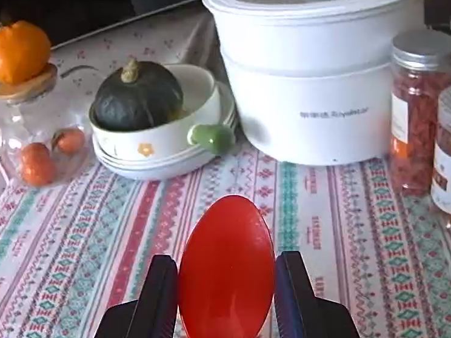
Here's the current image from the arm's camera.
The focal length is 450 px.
[request] If a person described the squash at (139, 96) as being to the left of the red spoon at (226, 282) here, did they make an error? Format: JSON
[reply] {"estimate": "no"}
[request] If this image were displayed mirrored, would the part of the white pot at (314, 121) show up on the left or right half? Format: JSON
[reply] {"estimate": "left"}
[request] Viewed in portrait after a clockwise quarter-turn, does the squash at (139, 96) lie toward the top or bottom? Format: JSON
[reply] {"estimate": "top"}
[request] Where would you grab the white pot at (314, 121), its right or left side, to pull it out toward the nearest side edge of the image? Format: JSON
[reply] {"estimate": "right"}
